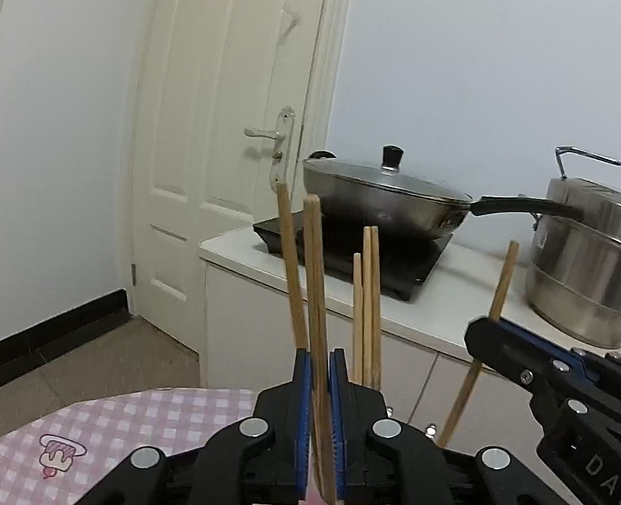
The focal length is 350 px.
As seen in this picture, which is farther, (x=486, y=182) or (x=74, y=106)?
(x=74, y=106)

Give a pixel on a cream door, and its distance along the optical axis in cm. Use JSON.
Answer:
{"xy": [232, 92], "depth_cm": 102.9}

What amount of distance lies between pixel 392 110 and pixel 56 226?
1332mm

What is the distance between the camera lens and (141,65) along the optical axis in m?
1.210

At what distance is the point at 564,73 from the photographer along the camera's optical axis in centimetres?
58.4

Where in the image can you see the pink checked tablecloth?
(32, 491)

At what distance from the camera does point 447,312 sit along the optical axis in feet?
1.502

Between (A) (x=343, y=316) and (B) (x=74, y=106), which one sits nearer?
(A) (x=343, y=316)

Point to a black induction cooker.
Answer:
(351, 252)

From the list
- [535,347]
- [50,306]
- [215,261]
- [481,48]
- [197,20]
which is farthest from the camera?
[50,306]

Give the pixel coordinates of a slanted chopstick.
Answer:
(502, 286)

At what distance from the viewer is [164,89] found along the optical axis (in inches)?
46.24

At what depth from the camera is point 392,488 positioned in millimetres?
61

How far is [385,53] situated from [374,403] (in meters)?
0.899

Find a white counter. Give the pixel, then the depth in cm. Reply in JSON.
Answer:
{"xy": [460, 292], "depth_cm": 53.7}

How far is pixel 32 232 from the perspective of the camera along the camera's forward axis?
1095 mm

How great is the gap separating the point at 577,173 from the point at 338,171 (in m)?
0.578

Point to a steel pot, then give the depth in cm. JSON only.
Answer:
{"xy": [602, 263], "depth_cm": 38.3}

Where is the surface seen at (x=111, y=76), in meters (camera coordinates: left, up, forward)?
(0.841, 0.757, 1.191)

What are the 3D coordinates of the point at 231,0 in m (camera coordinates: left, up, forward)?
(0.270, 0.851, 0.949)

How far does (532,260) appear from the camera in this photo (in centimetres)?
51.3

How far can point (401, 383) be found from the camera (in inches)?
16.93

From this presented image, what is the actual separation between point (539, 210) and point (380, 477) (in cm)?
46.3
